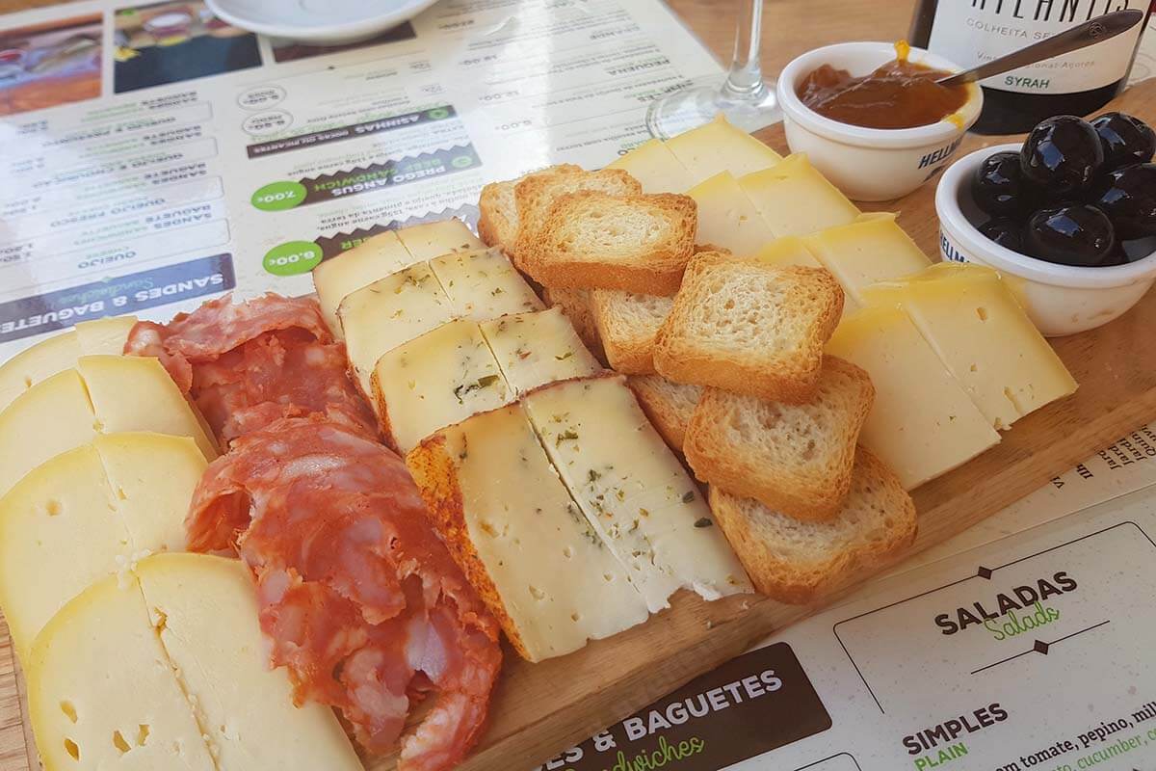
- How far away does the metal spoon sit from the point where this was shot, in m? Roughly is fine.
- 0.37 m
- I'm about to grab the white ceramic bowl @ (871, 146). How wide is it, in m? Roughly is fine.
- 0.06 m
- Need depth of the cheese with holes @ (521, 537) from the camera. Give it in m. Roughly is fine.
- 0.29 m
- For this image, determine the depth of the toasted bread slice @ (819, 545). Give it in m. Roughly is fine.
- 0.29 m
